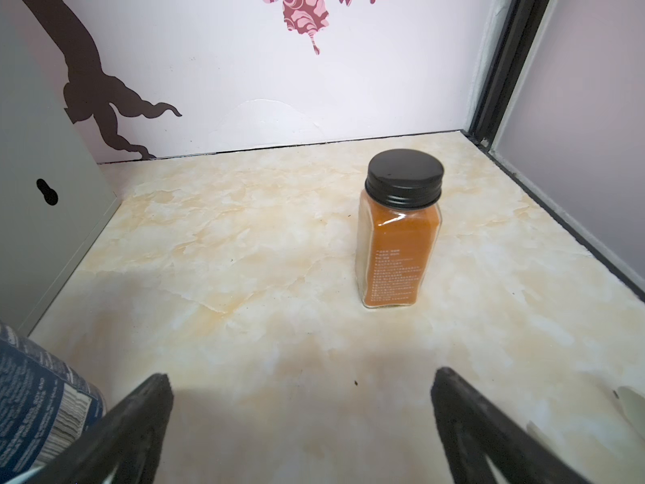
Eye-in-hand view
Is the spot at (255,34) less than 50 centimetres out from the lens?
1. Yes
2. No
1. Yes
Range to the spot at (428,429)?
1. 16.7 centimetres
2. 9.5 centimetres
1. 16.7 centimetres
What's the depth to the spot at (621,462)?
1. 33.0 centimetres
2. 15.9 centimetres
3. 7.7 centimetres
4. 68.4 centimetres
2. 15.9 centimetres
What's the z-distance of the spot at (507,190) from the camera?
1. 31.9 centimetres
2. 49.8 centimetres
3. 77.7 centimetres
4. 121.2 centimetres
1. 31.9 centimetres
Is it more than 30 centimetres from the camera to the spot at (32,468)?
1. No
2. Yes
1. No
